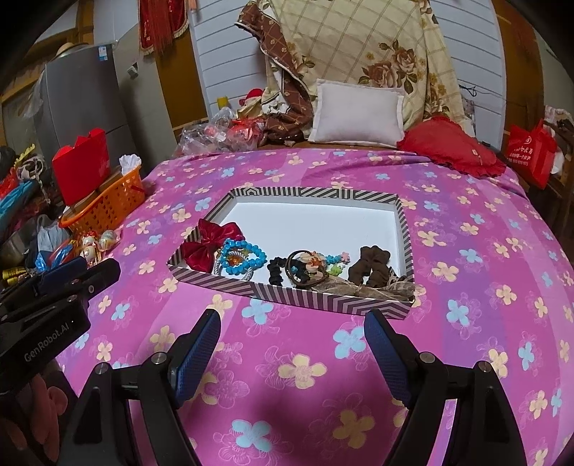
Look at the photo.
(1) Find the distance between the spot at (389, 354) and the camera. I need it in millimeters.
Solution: Estimated at 80 millimeters.
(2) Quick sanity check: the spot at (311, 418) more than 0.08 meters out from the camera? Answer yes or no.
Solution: yes
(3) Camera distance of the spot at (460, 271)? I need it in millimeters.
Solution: Depth: 252 millimeters.
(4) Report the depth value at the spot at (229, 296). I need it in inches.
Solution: It's about 11.1 inches away.
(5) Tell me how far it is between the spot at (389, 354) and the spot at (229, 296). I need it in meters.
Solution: roughly 0.235 meters
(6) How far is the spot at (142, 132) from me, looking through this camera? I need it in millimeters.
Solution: The depth is 1294 millimeters.
